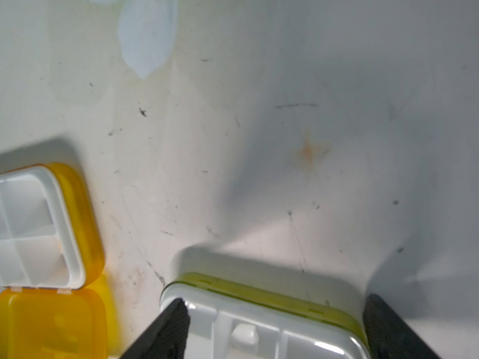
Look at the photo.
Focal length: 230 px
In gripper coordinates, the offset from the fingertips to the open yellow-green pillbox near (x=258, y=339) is 0.006 m left, 0.023 m down and 0.001 m forward.
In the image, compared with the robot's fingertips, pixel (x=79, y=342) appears lower.
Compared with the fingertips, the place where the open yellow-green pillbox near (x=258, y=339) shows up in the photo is lower.
